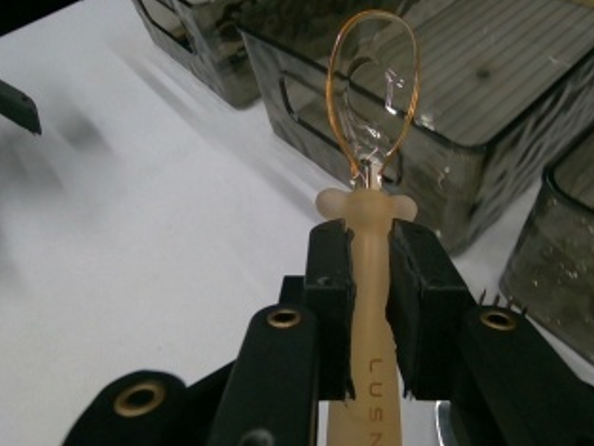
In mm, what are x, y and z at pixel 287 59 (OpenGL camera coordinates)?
(-4, 78, -197)

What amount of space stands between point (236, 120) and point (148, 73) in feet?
0.37

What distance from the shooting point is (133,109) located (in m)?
0.33

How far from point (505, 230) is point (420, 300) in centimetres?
15.5

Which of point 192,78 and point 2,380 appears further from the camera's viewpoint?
point 192,78

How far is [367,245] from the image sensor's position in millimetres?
93

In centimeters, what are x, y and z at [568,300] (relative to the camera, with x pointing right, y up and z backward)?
(10.0, -2.9, -14.4)

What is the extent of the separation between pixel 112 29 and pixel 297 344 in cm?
44.2

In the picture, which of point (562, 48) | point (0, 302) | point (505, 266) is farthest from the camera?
point (562, 48)

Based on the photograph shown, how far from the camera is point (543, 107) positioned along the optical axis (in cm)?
14.9

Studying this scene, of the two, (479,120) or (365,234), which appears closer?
(365,234)

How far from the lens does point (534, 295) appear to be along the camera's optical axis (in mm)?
159

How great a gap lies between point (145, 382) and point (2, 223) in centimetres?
27.9

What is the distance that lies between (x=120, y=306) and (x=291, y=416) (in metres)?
0.20

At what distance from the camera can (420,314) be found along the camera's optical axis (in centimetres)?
7.1

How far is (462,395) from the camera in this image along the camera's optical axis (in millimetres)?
68

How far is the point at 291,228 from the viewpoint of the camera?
0.23 meters

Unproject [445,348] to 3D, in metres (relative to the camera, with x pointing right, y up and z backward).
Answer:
(0.026, -0.022, -0.071)

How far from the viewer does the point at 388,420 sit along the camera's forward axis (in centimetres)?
7.8

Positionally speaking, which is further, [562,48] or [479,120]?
[562,48]

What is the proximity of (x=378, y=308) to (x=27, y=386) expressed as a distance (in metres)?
0.20

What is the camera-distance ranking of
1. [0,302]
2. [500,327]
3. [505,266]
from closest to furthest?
1. [500,327]
2. [505,266]
3. [0,302]

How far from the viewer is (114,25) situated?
0.41 metres
